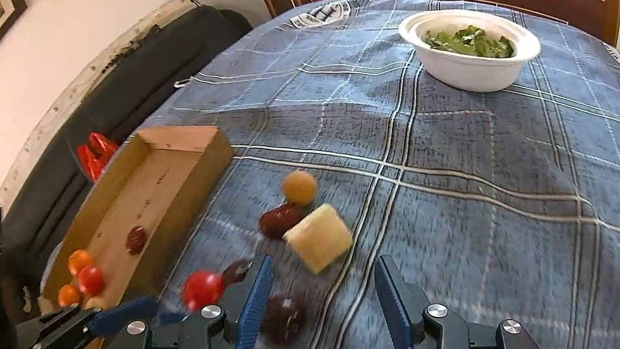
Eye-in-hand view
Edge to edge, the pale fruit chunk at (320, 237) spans 32 millimeters.
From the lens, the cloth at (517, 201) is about 145 millimeters away.
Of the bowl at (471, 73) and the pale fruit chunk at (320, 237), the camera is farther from the bowl.
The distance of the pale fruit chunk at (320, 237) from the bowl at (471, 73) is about 190 millimeters.
